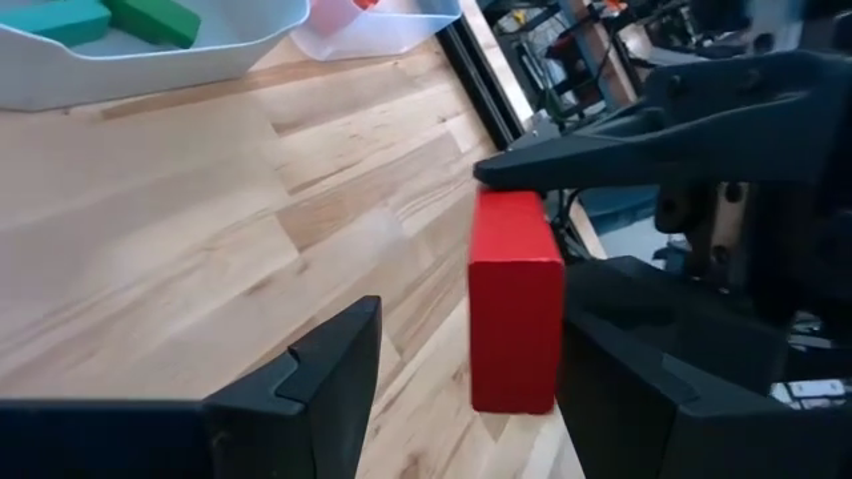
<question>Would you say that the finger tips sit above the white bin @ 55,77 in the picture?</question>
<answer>no</answer>
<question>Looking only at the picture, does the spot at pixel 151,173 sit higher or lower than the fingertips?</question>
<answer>higher</answer>
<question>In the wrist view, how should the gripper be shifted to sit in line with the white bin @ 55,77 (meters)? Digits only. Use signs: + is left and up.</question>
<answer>+0.202, +0.061</answer>
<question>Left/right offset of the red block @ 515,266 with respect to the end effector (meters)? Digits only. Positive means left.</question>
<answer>-0.006</answer>
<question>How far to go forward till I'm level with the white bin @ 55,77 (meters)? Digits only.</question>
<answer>0.137</answer>
